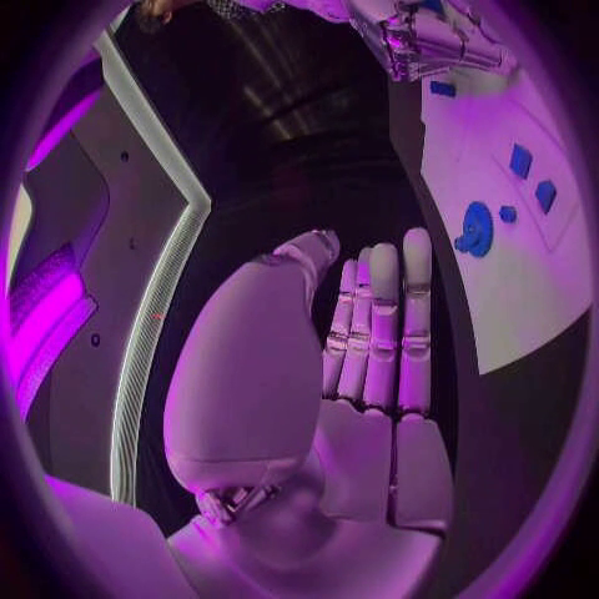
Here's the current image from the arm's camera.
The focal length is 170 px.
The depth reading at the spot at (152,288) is 1.28 meters.
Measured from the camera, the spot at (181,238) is 1.43 meters away.
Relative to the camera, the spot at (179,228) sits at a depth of 1.39 meters.
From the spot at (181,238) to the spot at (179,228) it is 0.09 meters.
